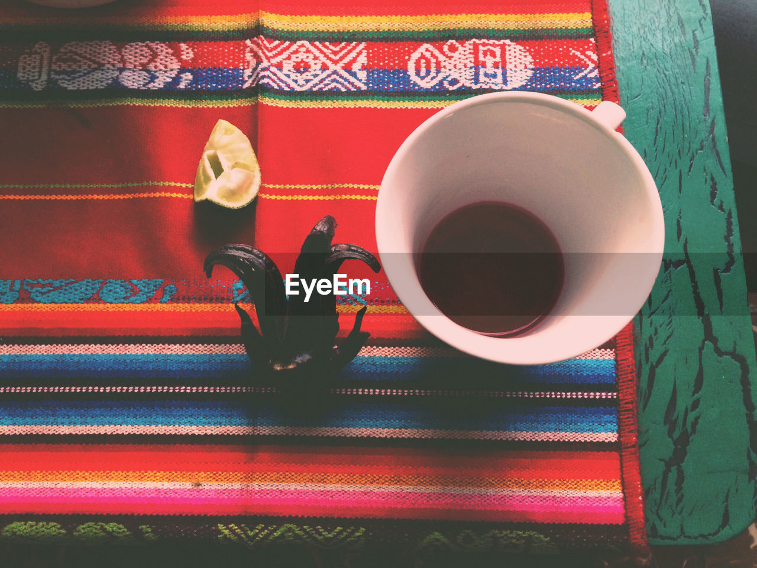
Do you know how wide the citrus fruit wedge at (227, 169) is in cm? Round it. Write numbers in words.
Three centimetres.
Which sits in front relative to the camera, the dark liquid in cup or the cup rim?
The cup rim.
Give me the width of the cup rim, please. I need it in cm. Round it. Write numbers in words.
Nine centimetres.
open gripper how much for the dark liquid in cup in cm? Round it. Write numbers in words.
Five centimetres.
